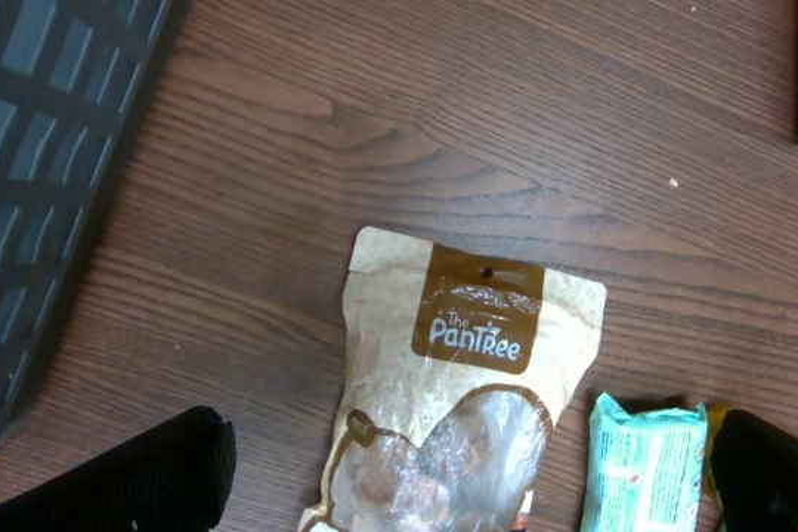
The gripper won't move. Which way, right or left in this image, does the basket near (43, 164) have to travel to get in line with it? right
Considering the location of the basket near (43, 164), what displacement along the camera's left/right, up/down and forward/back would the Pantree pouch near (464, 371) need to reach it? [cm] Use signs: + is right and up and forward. (-16.7, +9.9, -8.0)
